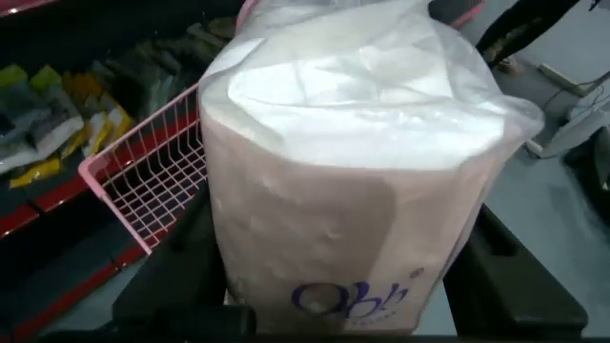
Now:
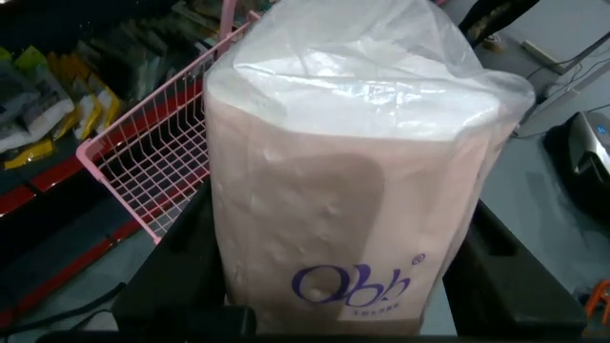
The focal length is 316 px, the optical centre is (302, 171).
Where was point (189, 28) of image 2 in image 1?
[203, 49]
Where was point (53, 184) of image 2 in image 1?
[59, 203]
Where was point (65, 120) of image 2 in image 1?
[74, 138]
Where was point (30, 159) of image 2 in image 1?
[36, 177]
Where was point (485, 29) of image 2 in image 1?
[501, 51]
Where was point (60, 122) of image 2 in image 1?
[69, 140]
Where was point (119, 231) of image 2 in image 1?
[124, 255]
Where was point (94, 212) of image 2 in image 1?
[100, 235]
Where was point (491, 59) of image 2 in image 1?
[506, 82]
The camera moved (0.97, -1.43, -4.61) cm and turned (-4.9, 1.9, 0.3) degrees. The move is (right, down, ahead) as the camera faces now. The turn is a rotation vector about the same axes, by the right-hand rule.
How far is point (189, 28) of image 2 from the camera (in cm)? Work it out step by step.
In image 1: (203, 49)
Lens distortion: small
With the camera's turn undone = (203, 49) rotated by (4.9, -1.9, -0.3) degrees = (187, 16)
Parallax in y = 16 - 28 = -12 px
Pixels from centre = 16 - 171 = -155 px
Depth = (focal length * move down - pixels from centre * move ahead) / parallax = (316 * (-1.43) - (-155) * (-4.61)) / (-12) = (-451.88 - 714.55) / (-12) = -1166.43 / (-12) = 97.2 cm
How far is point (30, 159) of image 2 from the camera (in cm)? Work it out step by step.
In image 1: (36, 177)
Lens distortion: small
With the camera's turn undone = (36, 177) rotated by (4.9, -1.9, -0.3) degrees = (17, 151)
Parallax in x = 17 - 30 = -13 px
Pixels from centre = 17 - 302 = -285 px
Depth = (focal length * move right - pixels from centre * move ahead) / parallax = (316 * 0.97 - (-285) * (-4.61)) / (-13) = (306.52 - 1313.85) / (-13) = -1007.33 / (-13) = 77.5 cm
